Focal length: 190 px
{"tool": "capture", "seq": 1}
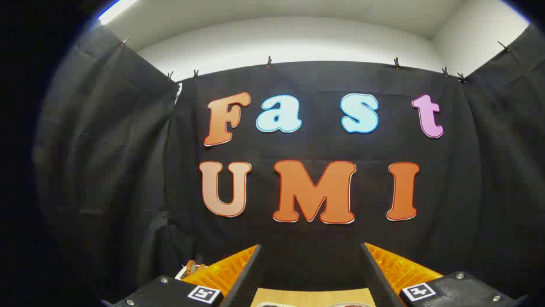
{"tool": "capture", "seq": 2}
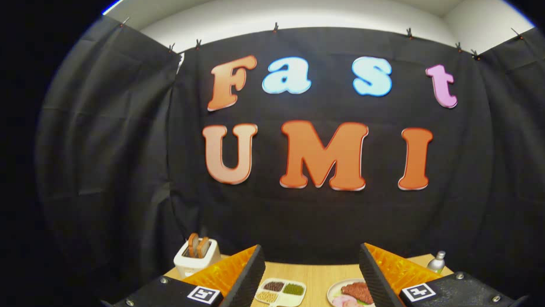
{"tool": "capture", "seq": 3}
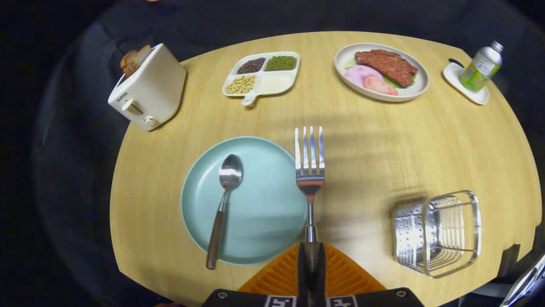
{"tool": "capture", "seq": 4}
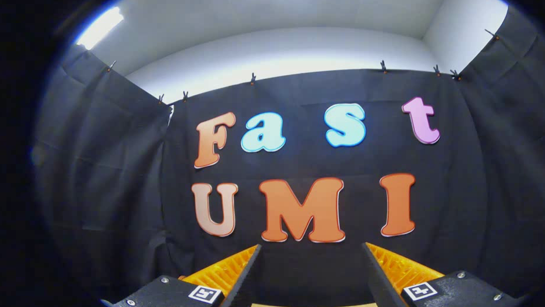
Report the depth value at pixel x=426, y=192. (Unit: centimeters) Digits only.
59
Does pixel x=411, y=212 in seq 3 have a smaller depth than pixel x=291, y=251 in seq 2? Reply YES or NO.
YES
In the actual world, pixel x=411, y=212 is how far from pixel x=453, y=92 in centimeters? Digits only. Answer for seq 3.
34
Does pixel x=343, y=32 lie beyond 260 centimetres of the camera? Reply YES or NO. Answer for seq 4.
NO
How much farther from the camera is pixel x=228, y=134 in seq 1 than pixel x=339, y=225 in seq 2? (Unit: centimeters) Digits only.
22
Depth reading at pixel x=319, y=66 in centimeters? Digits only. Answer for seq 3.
37
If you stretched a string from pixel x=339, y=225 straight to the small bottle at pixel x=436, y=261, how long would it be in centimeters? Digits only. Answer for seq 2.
44
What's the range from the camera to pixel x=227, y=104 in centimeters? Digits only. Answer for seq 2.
88
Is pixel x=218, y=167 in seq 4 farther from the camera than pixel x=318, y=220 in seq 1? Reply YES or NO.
YES
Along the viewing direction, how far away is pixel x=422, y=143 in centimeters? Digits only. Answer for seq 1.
70
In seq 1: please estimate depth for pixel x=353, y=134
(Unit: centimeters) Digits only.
79
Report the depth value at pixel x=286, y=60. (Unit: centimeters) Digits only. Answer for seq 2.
80
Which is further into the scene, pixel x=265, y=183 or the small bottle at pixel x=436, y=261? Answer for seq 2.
pixel x=265, y=183
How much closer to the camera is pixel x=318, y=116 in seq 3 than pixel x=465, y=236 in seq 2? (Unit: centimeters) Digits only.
20
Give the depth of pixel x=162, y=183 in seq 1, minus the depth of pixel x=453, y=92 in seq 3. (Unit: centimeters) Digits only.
68
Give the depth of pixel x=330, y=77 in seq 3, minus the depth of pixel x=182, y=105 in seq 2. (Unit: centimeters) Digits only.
-60
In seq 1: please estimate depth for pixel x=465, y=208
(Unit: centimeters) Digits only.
55
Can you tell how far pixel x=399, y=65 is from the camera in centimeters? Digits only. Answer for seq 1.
83
